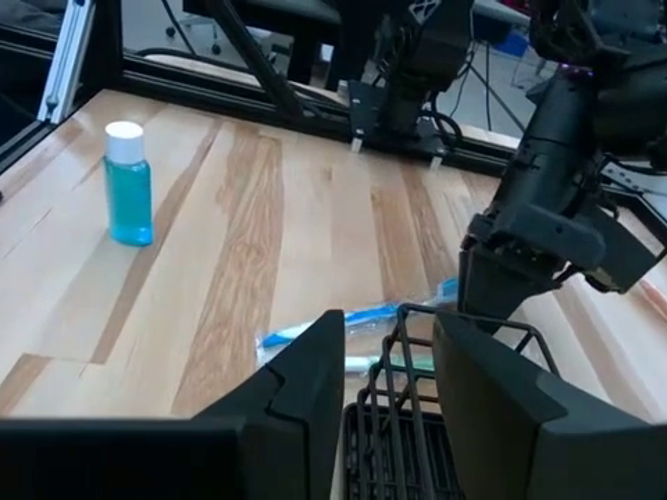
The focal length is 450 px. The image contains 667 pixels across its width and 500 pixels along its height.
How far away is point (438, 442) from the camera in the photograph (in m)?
0.266

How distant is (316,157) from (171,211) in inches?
7.82

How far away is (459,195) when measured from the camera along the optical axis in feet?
1.785

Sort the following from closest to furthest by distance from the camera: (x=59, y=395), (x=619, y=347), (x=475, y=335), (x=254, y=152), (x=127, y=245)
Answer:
(x=475, y=335) < (x=59, y=395) < (x=127, y=245) < (x=619, y=347) < (x=254, y=152)

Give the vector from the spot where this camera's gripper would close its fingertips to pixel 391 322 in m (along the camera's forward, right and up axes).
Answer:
(0.235, 0.030, -0.037)

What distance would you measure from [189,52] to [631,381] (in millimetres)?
681

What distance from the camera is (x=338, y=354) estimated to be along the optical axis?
0.084m

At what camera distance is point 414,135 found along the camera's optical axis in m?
0.581

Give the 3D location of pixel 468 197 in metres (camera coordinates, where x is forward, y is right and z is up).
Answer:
(0.544, 0.165, 0.063)

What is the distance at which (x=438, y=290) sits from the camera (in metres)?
0.378

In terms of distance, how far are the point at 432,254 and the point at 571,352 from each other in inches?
5.70

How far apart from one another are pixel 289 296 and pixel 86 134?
0.921ft

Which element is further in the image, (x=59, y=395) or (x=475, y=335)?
(x=59, y=395)

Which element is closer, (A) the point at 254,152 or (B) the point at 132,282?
(B) the point at 132,282

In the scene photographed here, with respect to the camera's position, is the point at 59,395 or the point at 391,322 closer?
the point at 59,395

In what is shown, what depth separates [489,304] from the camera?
0.980 ft

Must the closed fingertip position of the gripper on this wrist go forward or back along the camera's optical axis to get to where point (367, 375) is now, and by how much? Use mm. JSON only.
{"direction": "forward", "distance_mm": 190}

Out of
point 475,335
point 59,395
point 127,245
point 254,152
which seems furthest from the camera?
point 254,152

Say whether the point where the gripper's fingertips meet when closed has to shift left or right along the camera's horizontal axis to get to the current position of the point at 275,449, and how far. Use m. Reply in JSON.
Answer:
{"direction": "left", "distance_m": 0.020}

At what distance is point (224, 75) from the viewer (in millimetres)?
608

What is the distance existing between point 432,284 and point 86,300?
0.266m

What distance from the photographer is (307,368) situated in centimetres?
7.4

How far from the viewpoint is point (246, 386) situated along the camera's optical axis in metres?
0.068

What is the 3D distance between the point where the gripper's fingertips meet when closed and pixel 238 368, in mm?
195

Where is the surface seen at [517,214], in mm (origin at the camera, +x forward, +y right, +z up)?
(247, 102, 20)

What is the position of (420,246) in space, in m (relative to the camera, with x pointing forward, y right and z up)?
(0.436, 0.084, 0.003)
